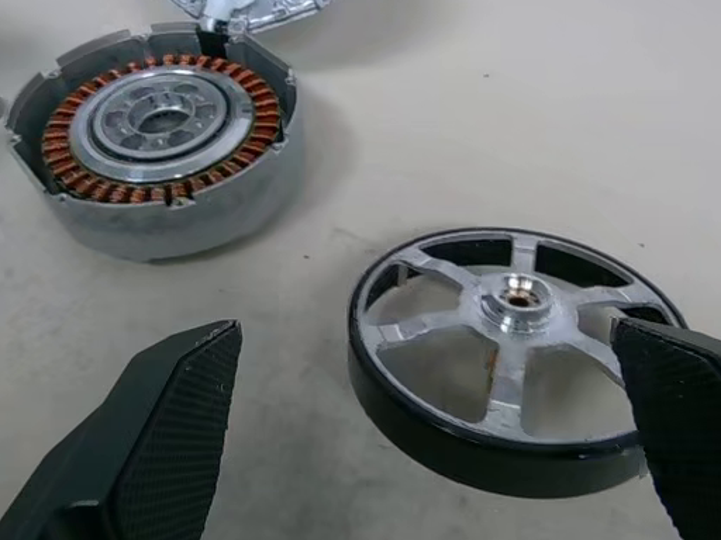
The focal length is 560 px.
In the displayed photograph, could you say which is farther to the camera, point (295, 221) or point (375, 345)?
point (295, 221)

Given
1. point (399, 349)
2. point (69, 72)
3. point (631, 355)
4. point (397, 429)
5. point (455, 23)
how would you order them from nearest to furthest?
point (631, 355) < point (397, 429) < point (399, 349) < point (69, 72) < point (455, 23)

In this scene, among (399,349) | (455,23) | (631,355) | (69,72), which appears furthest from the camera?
(455,23)

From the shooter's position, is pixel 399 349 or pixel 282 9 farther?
pixel 282 9

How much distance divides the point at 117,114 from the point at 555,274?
0.151 m

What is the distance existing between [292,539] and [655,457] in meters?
0.084

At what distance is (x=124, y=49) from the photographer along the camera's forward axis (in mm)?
208

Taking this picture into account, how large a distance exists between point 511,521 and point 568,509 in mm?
14

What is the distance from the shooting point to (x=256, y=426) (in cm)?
14.7

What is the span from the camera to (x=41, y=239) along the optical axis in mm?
186

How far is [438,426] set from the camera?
11.8 centimetres

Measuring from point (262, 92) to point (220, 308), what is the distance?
8.1 cm

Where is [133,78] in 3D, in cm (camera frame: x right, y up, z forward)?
(-8.1, 6.9, 19.9)

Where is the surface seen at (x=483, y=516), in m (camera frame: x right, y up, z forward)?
(0.030, -0.059, 0.133)

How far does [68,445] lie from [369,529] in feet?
0.290

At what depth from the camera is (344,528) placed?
0.434 ft

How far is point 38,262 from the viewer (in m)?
0.180

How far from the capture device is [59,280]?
176mm

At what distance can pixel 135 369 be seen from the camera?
75 millimetres

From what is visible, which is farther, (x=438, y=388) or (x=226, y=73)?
(x=226, y=73)

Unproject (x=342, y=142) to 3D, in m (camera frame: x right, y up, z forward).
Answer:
(-0.006, 0.048, 0.212)

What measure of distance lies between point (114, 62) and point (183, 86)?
3.3 centimetres

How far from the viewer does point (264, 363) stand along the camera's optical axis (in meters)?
0.157
